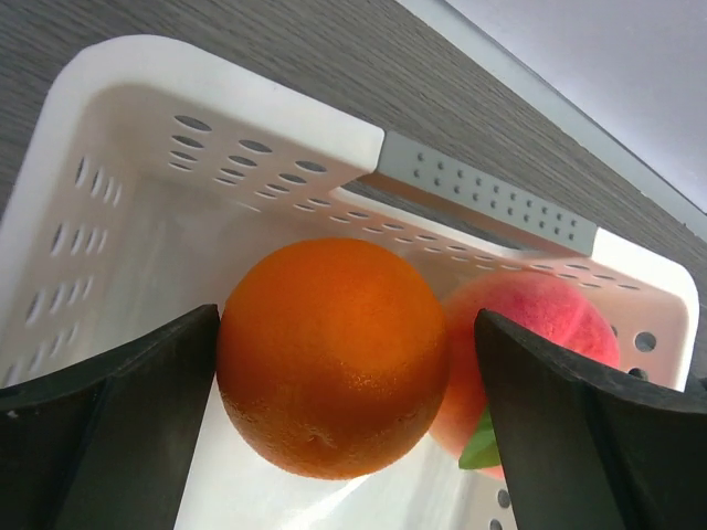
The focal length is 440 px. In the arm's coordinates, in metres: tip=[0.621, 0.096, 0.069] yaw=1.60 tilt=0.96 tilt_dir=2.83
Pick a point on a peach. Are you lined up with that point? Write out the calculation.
Peach: at (541, 303)
Where the gripper would land, going straight down: (347, 316)
Offset right in the image ≈ 0.061 m
Offset up in the image ≈ 0.005 m
Image right, in the arm's axes = (cos(yaw), sin(yaw)) = (cos(1.60), sin(1.60)) = (-0.029, 1.000)
Image up, in the arm's axes = (-sin(yaw), cos(yaw)) = (-1.000, -0.029)
Move = offset right × image right + offset up × image up = 0.061 × (-0.029, 1.000) + 0.005 × (-1.000, -0.029) = (-0.007, 0.061) m
Target = tip + move = (0.621, 0.096) + (-0.007, 0.061) = (0.614, 0.157) m
Length of the move = √((-0.007)² + 0.061²) = 0.061 m
Lined up (within 0.02 m)? 0.061 ≥ 0.02, so no
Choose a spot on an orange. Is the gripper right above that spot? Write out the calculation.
Orange: at (333, 361)
Where the gripper would land, going straight down: (347, 316)
Offset right in the image ≈ -0.019 m
Offset up in the image ≈ -0.007 m
Image right, in the arm's axes = (cos(yaw), sin(yaw)) = (cos(1.60), sin(1.60)) = (-0.029, 1.000)
Image up, in the arm's axes = (-sin(yaw), cos(yaw)) = (-1.000, -0.029)
Move = offset right × image right + offset up × image up = -0.019 × (-0.029, 1.000) + (-0.007) × (-1.000, -0.029) = (0.008, -0.019) m
Target = tip + move = (0.621, 0.096) + (0.008, -0.019) = (0.629, 0.077) m
Length of the move = √(0.008² + (-0.019)²) = 0.021 m
Lined up (within 0.02 m)? 0.021 ≥ 0.02, so no
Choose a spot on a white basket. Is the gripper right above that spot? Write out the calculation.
White basket: at (144, 209)
Where the gripper would land, going straight down: (347, 316)
Offset right in the image ≈ -0.064 m
Offset up in the image ≈ 0.037 m
Image right, in the arm's axes = (cos(yaw), sin(yaw)) = (cos(1.60), sin(1.60)) = (-0.029, 1.000)
Image up, in the arm's axes = (-sin(yaw), cos(yaw)) = (-1.000, -0.029)
Move = offset right × image right + offset up × image up = -0.064 × (-0.029, 1.000) + 0.037 × (-1.000, -0.029) = (-0.035, -0.065) m
Target = tip + move = (0.621, 0.096) + (-0.035, -0.065) = (0.586, 0.031) m
Length of the move = √((-0.035)² + (-0.065)²) = 0.074 m
Lined up (within 0.02 m)? 0.074 ≥ 0.02, so no
